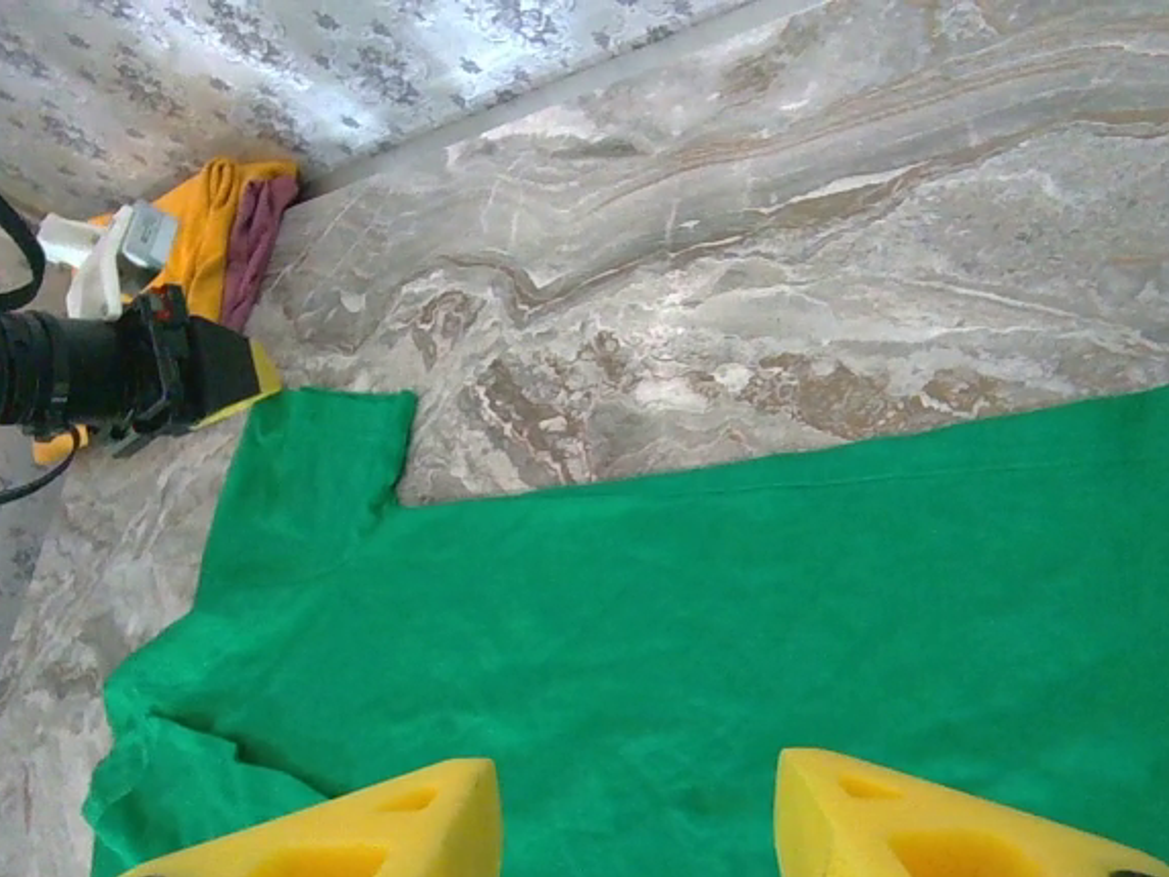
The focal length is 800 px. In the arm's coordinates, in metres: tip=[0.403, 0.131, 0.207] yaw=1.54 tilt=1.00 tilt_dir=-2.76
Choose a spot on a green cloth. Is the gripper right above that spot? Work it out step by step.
Green cloth: at (1019, 610)
Spot straight below the gripper: (964, 827)
Gap right in the image ≈ 0.028 m
Gap up in the image ≈ 0.062 m
Image right, in the arm's axes = (cos(yaw), sin(yaw)) = (cos(1.54), sin(1.54)) = (0.031, 1.000)
Image up, in the arm's axes = (-sin(yaw), cos(yaw)) = (-1.000, 0.031)
Move = gap right * image right + gap up * image up = 0.028 * (0.031, 1.000) + 0.062 * (-1.000, 0.031) = (-0.061, 0.030) m
Goal = tip + move = (0.403, 0.131) + (-0.061, 0.030) = (0.342, 0.161) m
Distance to move = sqrt((-0.061)^2 + 0.030^2) = 0.068 m
Lined up (within 0.02 m)? 0.068 >= 0.02, so no
